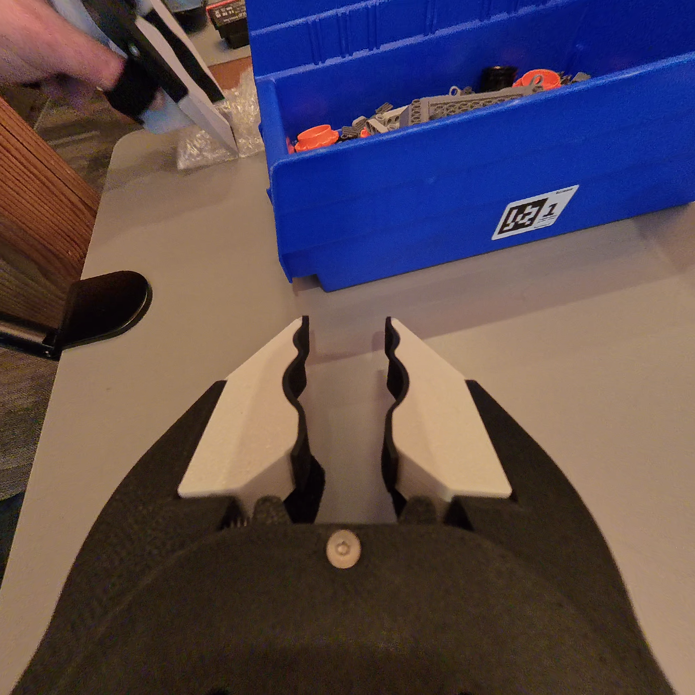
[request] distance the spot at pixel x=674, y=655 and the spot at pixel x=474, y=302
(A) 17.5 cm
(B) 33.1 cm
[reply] A
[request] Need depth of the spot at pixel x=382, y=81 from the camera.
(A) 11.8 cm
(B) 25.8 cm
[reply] B
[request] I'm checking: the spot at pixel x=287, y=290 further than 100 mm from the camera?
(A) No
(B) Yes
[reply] B
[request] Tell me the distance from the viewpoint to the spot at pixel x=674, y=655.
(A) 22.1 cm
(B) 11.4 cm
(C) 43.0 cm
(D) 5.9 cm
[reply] B
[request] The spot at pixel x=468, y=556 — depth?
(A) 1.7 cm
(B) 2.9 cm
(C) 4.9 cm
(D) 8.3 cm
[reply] C
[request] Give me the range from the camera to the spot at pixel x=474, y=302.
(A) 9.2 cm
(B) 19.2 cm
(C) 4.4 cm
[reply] B
